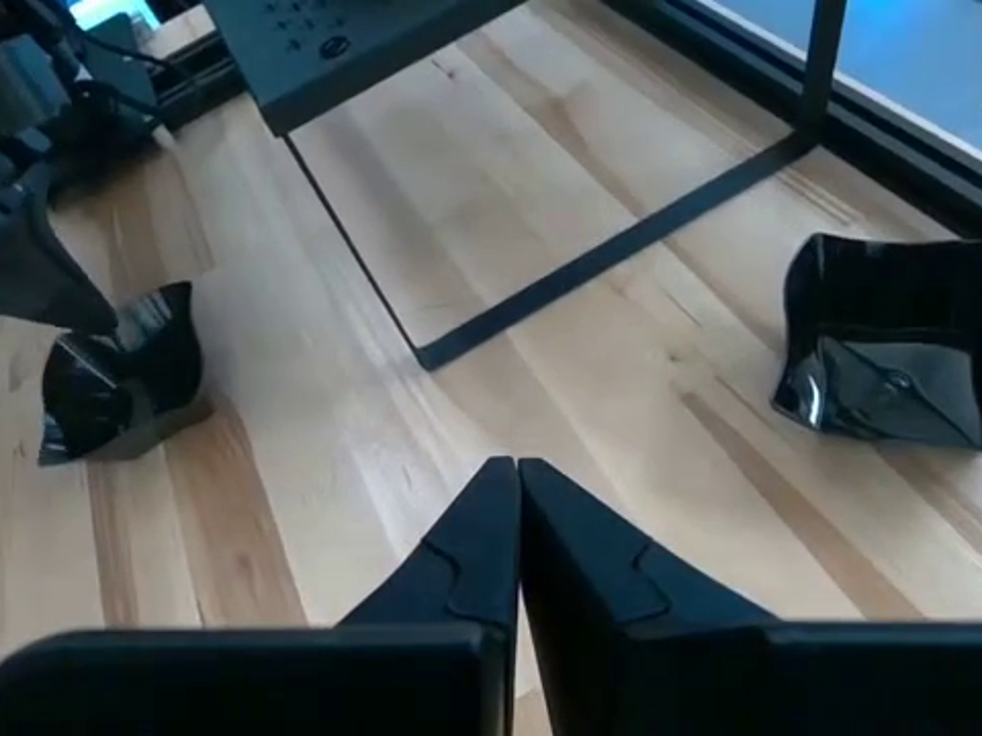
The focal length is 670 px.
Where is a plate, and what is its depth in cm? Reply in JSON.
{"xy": [121, 379], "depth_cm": 33.0}
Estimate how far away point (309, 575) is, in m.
0.28
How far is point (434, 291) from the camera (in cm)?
34.3
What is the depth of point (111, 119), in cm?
48.1
